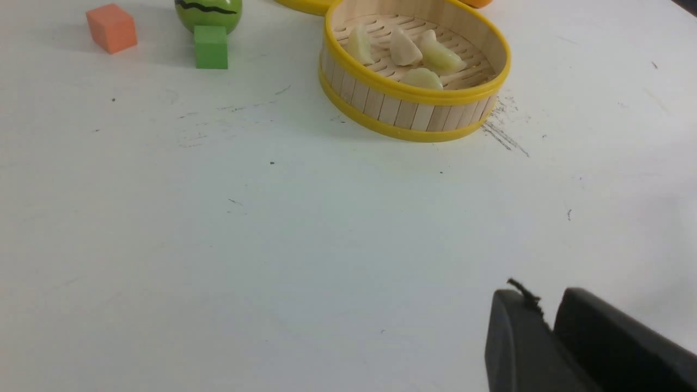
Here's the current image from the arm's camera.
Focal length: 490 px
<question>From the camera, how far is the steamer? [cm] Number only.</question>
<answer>52.2</answer>
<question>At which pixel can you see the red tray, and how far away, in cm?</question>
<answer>not visible</answer>
